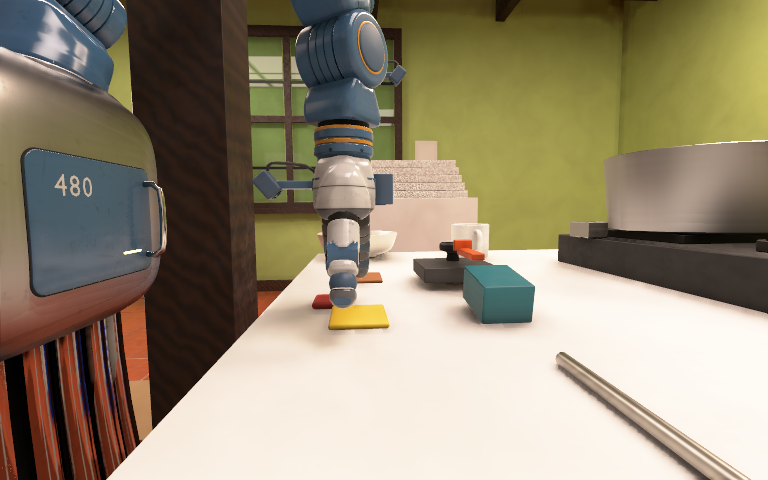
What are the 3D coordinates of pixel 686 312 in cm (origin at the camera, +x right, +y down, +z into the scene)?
(33.3, 8.0, 40.6)

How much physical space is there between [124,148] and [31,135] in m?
0.126

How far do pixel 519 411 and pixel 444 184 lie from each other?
243.5 cm

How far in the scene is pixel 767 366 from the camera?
26.6 centimetres

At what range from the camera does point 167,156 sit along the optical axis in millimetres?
740

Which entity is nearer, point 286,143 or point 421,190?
point 421,190

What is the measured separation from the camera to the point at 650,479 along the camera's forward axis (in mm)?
156

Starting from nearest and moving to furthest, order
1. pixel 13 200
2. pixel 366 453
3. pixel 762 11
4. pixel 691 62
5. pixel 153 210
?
pixel 366 453
pixel 13 200
pixel 153 210
pixel 762 11
pixel 691 62

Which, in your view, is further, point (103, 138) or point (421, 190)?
point (421, 190)

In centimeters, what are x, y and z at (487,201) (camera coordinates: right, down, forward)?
(118.5, -44.1, 422.3)

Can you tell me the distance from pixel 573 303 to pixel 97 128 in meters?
0.575

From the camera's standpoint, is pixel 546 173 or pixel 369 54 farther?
pixel 546 173

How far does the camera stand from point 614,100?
4236mm

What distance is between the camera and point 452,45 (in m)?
4.060

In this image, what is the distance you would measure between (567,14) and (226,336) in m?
4.930

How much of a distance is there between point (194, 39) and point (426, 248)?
77.89 inches

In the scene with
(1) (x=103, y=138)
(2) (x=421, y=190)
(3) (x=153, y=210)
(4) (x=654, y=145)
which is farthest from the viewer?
(4) (x=654, y=145)

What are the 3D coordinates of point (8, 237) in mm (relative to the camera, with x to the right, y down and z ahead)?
(-299, -2, 294)

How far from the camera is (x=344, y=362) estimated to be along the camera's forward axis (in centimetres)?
28.1

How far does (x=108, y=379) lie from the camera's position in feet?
1.519

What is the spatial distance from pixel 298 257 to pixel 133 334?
1.752m

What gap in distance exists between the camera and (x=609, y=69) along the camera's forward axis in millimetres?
4204

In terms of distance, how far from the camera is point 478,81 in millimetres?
4110
